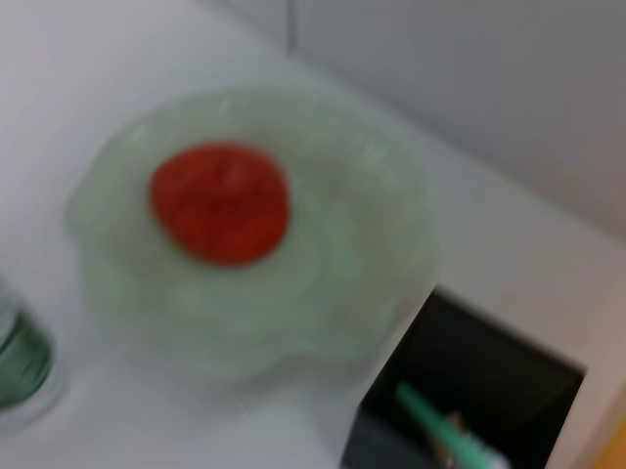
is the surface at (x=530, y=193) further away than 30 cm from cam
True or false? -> True
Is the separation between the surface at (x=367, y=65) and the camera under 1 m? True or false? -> True
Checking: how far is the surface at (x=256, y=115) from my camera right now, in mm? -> Close to 409 mm.
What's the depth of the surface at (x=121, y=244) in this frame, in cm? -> Estimated at 37 cm.
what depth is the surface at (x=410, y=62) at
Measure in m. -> Somewhere near 0.43 m.
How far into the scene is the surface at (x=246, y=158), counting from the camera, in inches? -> The camera is 15 in from the surface at (x=246, y=158).
